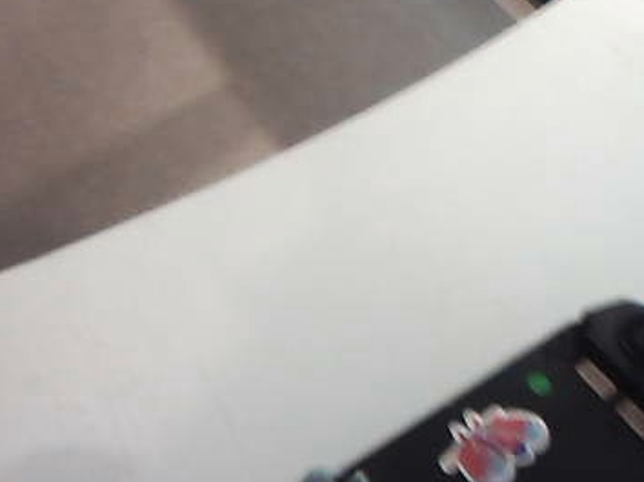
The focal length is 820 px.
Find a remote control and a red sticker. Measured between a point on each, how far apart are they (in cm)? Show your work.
Remote control: pixel (546, 468), depth ~ 34.9 cm
Red sticker: pixel (492, 444), depth ~ 35.3 cm
Offset in the image plane ~ 2.4 cm
Depth offset = 35.3 - 34.9 = 0.4 cm
Total distance = sqrt(offset in the image plane**2 + depth offset**2) = sqrt(2.4**2 + 0.4**2) = 2.4 cm
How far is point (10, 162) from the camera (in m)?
1.16
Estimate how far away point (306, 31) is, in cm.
144.0
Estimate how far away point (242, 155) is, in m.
1.24
